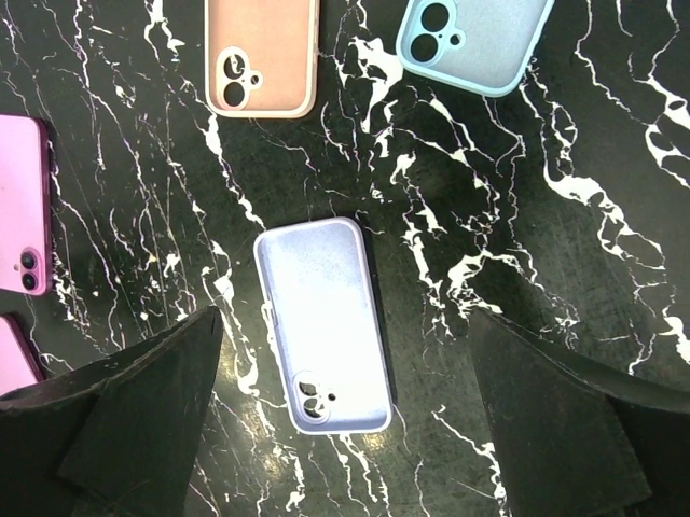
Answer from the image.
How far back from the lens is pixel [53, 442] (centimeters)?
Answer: 6.5 centimeters
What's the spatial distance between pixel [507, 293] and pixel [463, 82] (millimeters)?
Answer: 131 millimeters
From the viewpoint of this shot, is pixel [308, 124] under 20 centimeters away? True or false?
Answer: False
